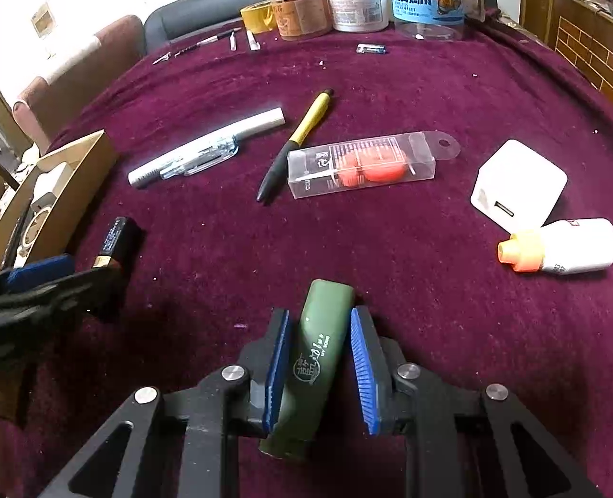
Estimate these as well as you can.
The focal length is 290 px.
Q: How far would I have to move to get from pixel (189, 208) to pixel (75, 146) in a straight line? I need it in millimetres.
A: They're about 218 millimetres apart.
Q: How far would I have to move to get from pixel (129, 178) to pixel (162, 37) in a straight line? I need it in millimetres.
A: They're about 1528 millimetres apart.
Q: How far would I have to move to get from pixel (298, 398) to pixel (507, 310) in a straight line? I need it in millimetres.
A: They're about 99 millimetres apart.
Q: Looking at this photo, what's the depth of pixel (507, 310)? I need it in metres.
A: Around 0.110 metres.
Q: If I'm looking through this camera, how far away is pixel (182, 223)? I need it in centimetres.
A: Somewhere near 18.1 centimetres.
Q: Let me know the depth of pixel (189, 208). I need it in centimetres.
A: 18.7 centimetres.
